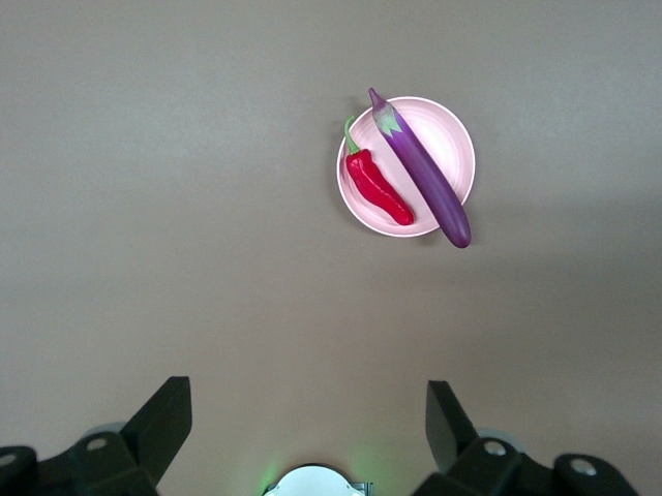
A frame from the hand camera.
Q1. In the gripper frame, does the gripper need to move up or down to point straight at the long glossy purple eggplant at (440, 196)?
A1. Up.

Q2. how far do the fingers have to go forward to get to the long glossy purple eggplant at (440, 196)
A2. 15.2 inches.

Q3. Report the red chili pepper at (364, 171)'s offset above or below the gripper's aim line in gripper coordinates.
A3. Up by 5.5 inches.

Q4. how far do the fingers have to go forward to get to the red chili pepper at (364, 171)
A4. 16.1 inches.

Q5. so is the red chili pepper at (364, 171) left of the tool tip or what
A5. No.

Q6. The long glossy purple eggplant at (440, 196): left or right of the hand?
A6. Right.

